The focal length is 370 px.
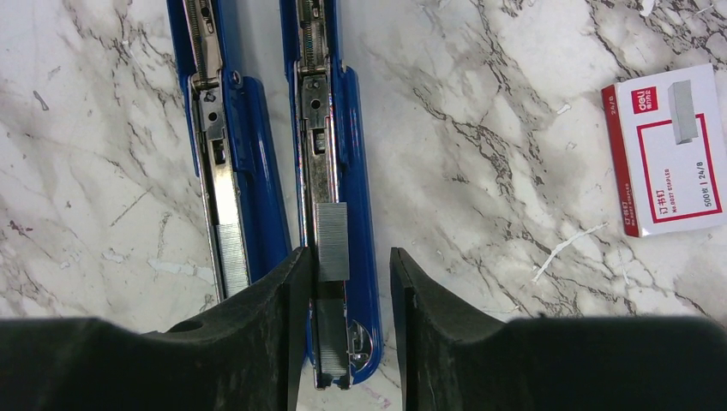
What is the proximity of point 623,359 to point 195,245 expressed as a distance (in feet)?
0.64

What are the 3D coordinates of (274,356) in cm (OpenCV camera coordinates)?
(-2.1, 3.4, 8.5)

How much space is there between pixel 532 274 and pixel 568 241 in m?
0.02

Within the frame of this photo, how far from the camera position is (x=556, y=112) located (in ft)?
0.56

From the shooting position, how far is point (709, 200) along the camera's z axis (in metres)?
0.15

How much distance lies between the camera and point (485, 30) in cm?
17.2

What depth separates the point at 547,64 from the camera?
0.17m

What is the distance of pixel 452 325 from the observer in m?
0.07

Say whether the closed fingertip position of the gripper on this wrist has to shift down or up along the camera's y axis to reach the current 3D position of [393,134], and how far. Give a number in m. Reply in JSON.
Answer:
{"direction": "up", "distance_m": 0.054}

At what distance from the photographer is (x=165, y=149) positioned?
0.19m

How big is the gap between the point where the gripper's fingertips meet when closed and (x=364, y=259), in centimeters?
2.4

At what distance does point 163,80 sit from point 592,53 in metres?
0.21

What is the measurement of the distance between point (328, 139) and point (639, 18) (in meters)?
0.15

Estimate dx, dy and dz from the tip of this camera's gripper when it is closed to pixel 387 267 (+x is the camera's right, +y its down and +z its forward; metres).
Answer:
(0.016, 0.011, 0.034)

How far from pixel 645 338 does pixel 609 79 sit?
175mm

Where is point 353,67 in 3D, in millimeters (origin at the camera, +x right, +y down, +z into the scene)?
(-6, -68, 179)

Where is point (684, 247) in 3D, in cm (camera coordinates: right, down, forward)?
(14.6, 1.8, 16.8)

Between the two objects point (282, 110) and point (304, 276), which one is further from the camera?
point (282, 110)

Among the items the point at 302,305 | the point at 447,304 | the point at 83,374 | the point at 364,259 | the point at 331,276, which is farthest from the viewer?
the point at 364,259

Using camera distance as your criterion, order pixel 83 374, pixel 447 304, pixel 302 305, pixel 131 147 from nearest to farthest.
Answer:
pixel 83 374
pixel 447 304
pixel 302 305
pixel 131 147

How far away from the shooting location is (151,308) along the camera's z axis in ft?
0.65

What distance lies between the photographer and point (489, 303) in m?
0.18

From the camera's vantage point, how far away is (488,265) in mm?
178

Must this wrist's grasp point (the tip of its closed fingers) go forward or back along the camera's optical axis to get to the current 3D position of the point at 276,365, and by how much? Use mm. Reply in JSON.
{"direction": "back", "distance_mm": 62}

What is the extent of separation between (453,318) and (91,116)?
8.44 inches
